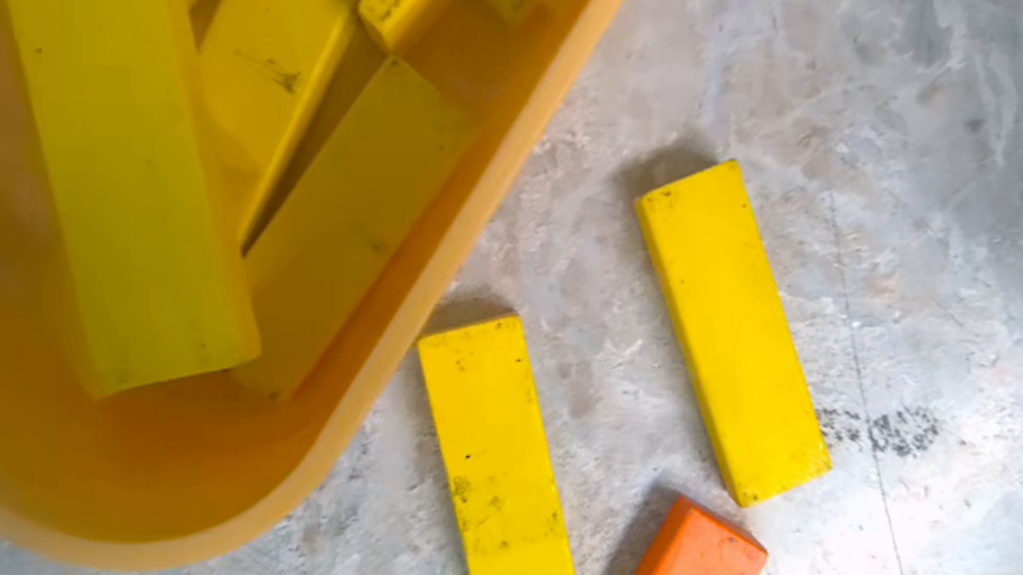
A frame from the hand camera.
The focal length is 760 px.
Query: To keep a tool well away from the small yellow brick @ x=481, y=389, on which side of the yellow block @ x=698, y=226 should it wait, left or right in the image?
Result: Right
Query: Was the camera aimed too far left to have the yellow block @ x=698, y=226 centred?
Result: Yes
Query: If y grows downward from the top of the photo, does the yellow block @ x=698, y=226 have a bigger y than the small yellow brick @ x=481, y=389?
Result: No
